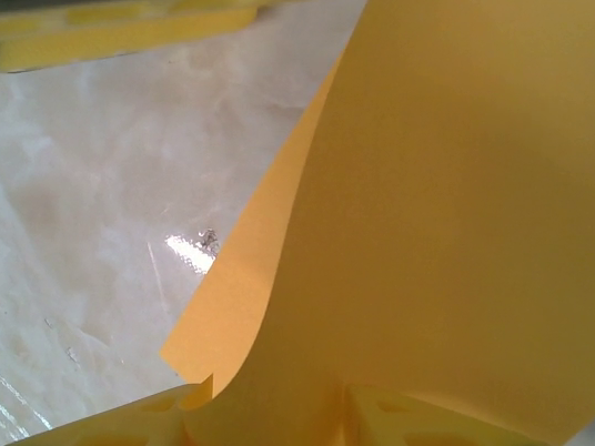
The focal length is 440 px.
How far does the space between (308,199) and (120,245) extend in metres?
0.070

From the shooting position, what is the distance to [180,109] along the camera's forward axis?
13.1 centimetres

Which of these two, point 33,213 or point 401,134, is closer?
point 401,134

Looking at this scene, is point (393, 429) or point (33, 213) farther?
point (33, 213)

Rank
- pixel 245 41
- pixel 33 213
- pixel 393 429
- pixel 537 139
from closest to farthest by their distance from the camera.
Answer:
pixel 393 429
pixel 537 139
pixel 245 41
pixel 33 213

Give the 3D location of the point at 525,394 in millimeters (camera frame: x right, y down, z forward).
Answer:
(52, 39, 100)

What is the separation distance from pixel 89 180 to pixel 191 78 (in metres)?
0.053

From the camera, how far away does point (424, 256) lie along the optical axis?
10.9cm

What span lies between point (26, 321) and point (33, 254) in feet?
0.098

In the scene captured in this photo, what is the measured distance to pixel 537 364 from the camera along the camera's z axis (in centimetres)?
10.0

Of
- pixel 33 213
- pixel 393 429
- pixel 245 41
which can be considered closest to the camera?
pixel 393 429

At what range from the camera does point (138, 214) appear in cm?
14.1

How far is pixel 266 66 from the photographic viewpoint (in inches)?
4.69

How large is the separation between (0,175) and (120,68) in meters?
0.072

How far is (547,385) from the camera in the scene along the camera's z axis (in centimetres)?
9.9

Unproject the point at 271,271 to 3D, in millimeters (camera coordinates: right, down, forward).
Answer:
(-8, 14, 126)

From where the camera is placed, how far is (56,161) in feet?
0.498

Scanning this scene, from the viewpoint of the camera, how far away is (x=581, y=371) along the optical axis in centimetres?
9.8

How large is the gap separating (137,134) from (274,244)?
58 mm

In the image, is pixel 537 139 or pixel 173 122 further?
pixel 173 122

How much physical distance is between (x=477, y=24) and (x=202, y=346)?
116mm

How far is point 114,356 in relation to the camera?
15.4cm

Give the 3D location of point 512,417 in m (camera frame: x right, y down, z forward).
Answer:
(0.049, 0.045, 0.101)
